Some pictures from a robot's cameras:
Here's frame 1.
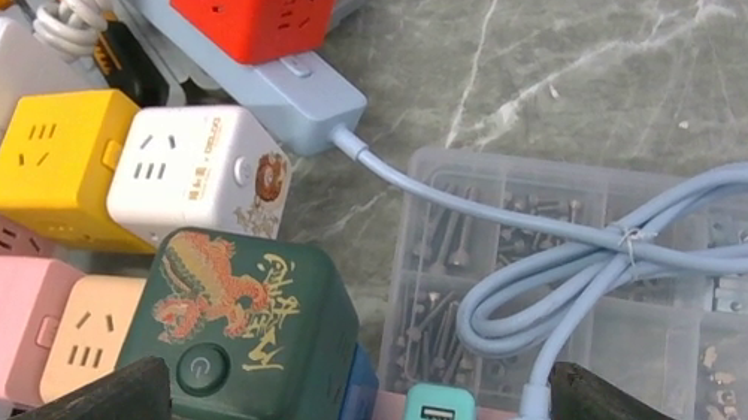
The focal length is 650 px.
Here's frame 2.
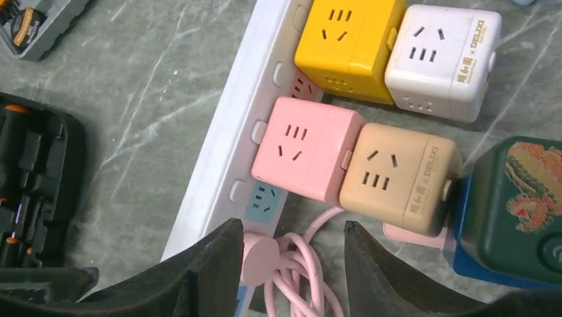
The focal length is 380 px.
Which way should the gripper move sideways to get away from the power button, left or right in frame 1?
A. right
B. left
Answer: A
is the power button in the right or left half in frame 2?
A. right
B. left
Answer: A
